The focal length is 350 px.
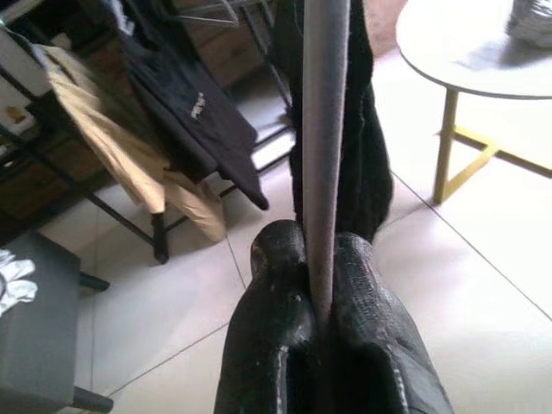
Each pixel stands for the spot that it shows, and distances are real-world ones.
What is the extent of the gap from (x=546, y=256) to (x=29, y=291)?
123.3cm

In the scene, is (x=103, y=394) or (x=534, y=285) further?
(x=103, y=394)

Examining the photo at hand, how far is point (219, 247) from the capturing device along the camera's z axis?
3.810 ft

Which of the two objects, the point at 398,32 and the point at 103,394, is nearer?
the point at 398,32

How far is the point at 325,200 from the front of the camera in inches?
2.41

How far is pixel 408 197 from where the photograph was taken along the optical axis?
0.958 m

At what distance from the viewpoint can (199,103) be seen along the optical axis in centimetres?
92.4

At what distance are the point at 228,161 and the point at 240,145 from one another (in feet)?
0.410

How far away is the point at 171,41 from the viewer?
894mm

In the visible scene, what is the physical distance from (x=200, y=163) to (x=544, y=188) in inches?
33.08

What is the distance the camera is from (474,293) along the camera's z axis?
76.7 centimetres

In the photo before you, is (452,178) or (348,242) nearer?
(348,242)

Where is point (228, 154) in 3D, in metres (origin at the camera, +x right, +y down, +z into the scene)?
(-0.128, -0.148, 0.984)

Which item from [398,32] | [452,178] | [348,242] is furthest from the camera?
[452,178]

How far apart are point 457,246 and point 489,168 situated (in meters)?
0.245

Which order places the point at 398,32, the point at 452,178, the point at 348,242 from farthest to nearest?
the point at 452,178 → the point at 398,32 → the point at 348,242

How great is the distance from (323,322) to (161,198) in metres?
0.842

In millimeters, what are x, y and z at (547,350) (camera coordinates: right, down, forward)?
(519, 270, 656)

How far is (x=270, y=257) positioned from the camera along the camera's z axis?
0.247ft

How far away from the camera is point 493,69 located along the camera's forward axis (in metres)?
0.530

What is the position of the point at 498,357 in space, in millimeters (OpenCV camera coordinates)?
(446, 296, 684)

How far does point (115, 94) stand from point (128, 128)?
4.26 inches

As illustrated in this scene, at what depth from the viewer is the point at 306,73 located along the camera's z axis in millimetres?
62
